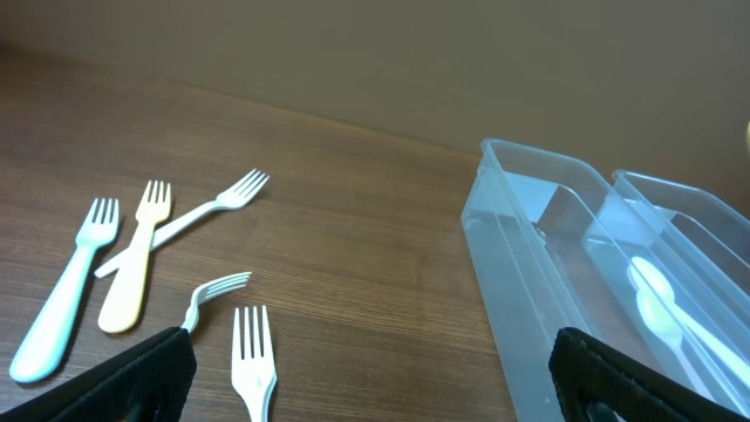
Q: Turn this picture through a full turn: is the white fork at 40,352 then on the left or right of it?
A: Left.
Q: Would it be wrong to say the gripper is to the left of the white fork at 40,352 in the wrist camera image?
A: Yes.
